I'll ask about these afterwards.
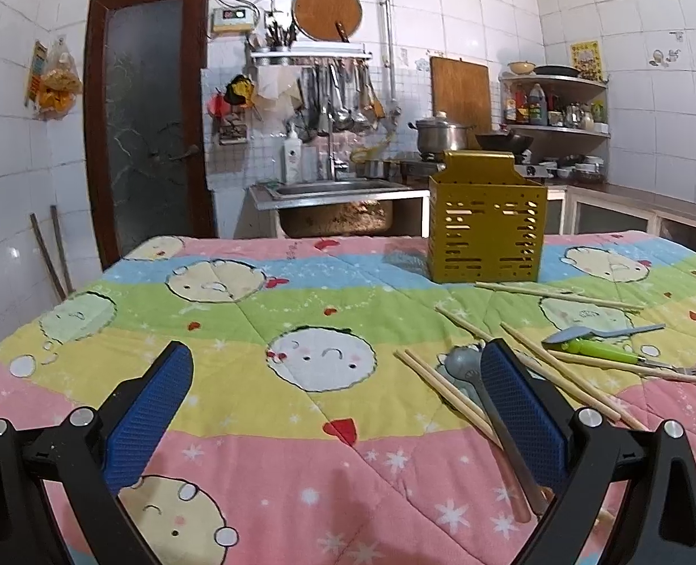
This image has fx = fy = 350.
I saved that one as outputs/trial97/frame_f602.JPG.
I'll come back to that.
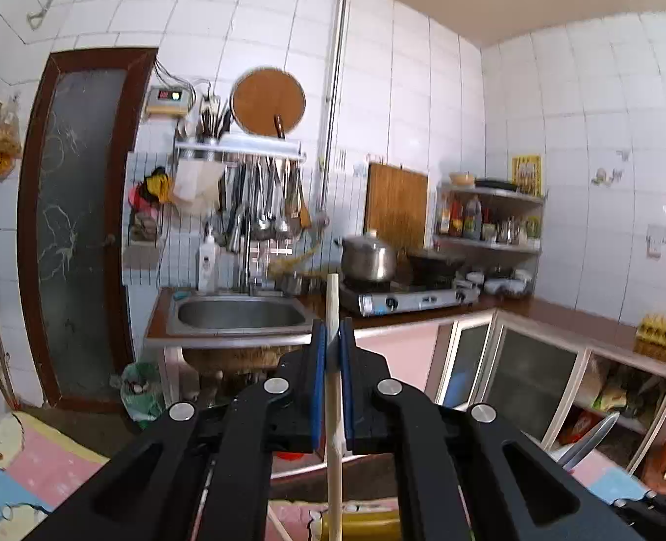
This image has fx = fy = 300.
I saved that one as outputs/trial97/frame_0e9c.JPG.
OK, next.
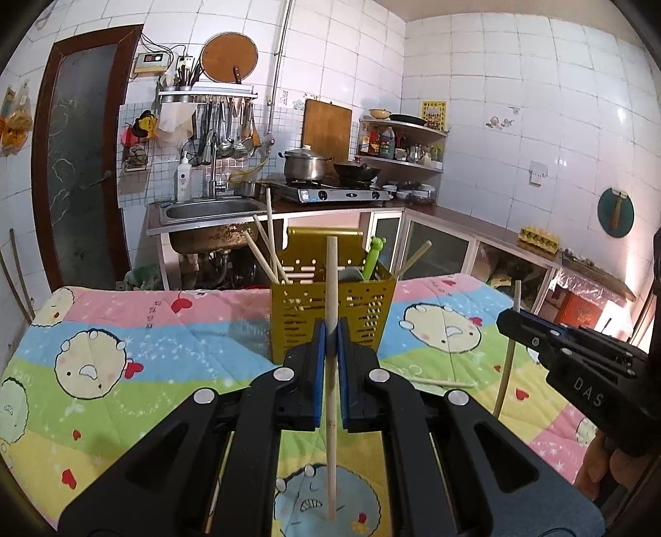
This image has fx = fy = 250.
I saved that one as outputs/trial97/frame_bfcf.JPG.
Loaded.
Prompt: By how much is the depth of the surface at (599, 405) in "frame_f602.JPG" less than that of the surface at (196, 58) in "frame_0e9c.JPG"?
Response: 859 mm

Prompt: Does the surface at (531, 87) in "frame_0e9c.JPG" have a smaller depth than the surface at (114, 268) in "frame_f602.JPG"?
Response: no

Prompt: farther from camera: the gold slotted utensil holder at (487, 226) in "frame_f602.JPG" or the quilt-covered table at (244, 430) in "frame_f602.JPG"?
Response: the gold slotted utensil holder

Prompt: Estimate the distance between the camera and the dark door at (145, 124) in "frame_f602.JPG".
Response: around 1326 mm

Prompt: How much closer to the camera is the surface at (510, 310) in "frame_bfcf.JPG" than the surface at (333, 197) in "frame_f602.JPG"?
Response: 993 mm

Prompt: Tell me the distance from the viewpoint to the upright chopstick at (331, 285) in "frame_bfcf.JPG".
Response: around 135 mm

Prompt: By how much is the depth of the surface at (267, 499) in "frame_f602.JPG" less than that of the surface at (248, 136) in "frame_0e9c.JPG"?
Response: 1073 mm

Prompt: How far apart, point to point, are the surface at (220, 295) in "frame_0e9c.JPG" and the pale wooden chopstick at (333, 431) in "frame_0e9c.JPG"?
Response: around 1199 mm

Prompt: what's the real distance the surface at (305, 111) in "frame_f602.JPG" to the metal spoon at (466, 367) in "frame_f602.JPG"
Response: around 1530 mm

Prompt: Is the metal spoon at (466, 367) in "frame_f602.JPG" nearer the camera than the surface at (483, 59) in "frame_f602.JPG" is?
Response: yes

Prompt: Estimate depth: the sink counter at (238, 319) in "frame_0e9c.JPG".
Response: around 999 mm

